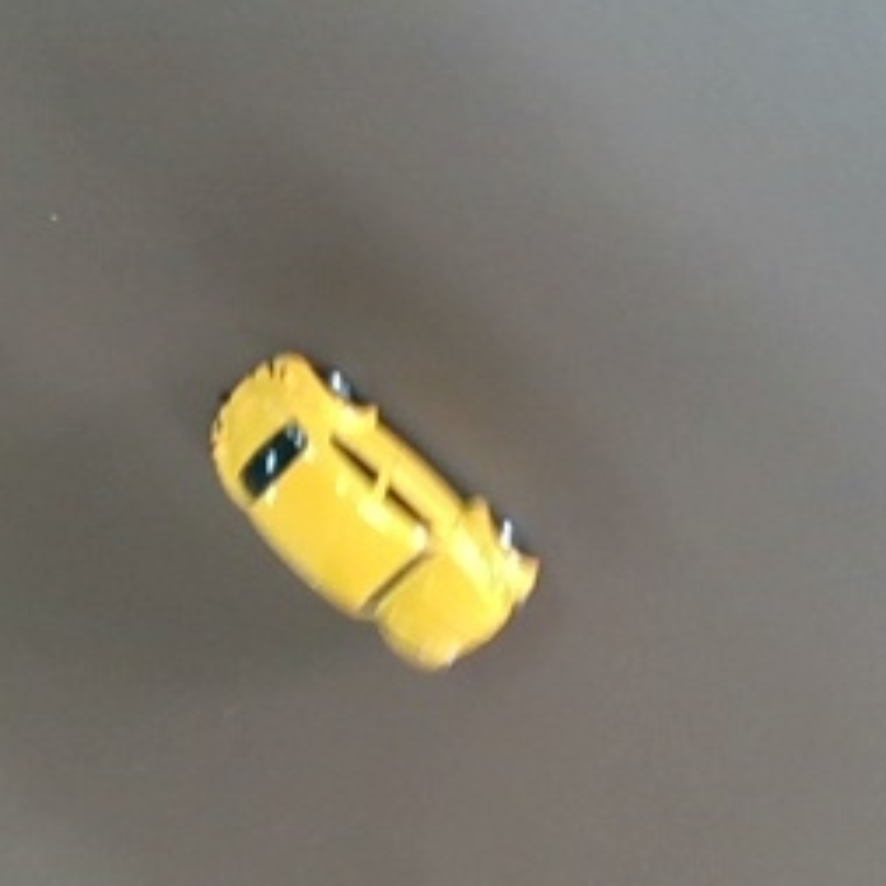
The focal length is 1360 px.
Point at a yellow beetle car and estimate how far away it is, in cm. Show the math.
Position in the image: (418, 558)
Endpoints: (228, 395), (496, 631)
Span in the image = √((496 − 228)² + (631 − 395)²) = 357 px
Actual span ≈ 10.5 cm
Depth = focal length × actual span / span in the image = 1360 × 10.5 / 357 = 40.0 cm
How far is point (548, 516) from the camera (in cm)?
41.0
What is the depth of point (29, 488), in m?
0.436
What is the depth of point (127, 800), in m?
0.474
